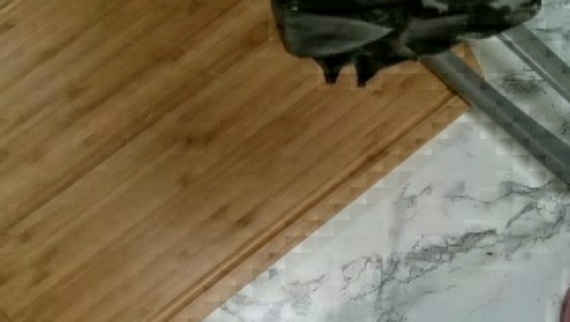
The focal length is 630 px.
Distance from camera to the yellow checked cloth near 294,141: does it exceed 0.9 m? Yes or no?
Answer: I'd need a view that shows the yellow checked cloth, and this one doesn't.
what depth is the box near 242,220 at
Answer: I can't spot any box.
